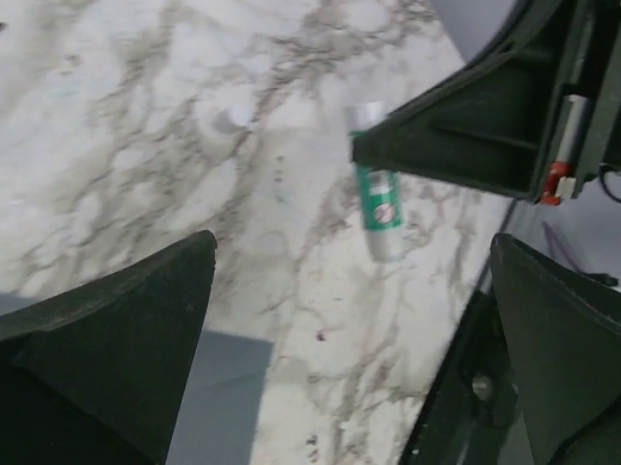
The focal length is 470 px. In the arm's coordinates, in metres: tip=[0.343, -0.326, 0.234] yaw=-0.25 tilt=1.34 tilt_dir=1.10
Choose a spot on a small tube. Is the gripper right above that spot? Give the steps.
Small tube: at (377, 185)
Going straight down, the gripper lands at: (128, 306)
Gap right in the image: about 0.045 m
Gap up in the image: about 0.042 m
Image right, in the arm's axes = (cos(yaw), sin(yaw)) = (cos(-0.25), sin(-0.25)) = (0.969, -0.247)
Image up, in the arm's axes = (-sin(yaw), cos(yaw)) = (0.247, 0.969)
Move = gap right * image right + gap up * image up = 0.045 * (0.969, -0.247) + 0.042 * (0.247, 0.969) = (0.054, 0.030) m
Goal = tip + move = (0.343, -0.326) + (0.054, 0.030) = (0.397, -0.296) m
Distance to move = sqrt(0.054^2 + 0.030^2) = 0.062 m
Lined up (within 0.02 m)? 0.062 >= 0.02, so no
